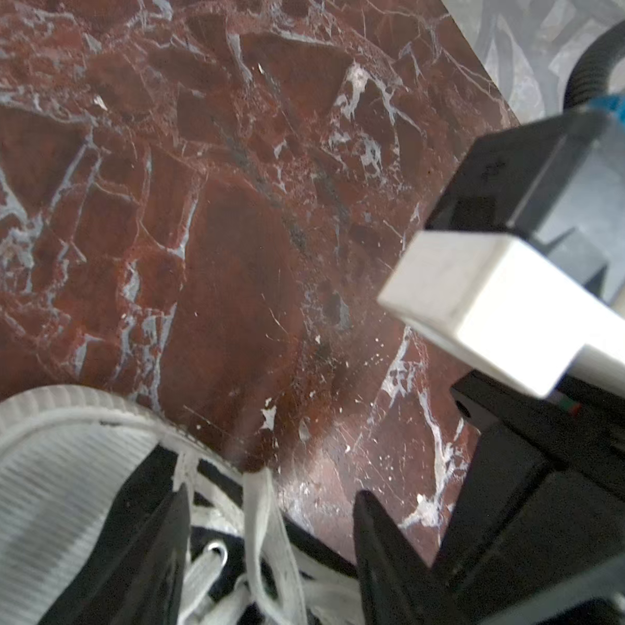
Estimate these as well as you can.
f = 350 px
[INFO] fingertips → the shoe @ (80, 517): 58 mm
